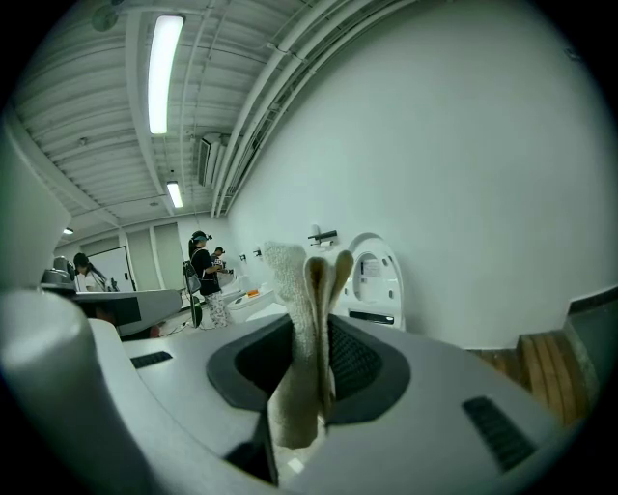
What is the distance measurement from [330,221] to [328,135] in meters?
0.758

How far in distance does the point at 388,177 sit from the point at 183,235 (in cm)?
494.3

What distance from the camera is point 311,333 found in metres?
0.088

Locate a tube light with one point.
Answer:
(164, 69)

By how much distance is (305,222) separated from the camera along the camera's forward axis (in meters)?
1.528

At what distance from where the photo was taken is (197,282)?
1592 mm

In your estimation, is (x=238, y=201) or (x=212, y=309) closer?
(x=212, y=309)

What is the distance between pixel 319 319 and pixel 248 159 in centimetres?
271.9

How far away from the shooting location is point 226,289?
275.2cm

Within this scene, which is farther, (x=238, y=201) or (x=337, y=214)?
(x=238, y=201)

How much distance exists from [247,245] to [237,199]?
112.5cm

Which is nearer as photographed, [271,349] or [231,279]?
[271,349]

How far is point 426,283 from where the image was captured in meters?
0.769

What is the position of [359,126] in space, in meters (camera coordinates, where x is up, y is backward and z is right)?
(0.873, -0.862, 0.363)

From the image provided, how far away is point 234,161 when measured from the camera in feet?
6.354

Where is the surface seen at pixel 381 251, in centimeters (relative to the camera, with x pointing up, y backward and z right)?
(-3.9, -82.4, 43.2)

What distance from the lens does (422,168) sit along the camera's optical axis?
2.181ft

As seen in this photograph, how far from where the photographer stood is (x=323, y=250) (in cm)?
141.2
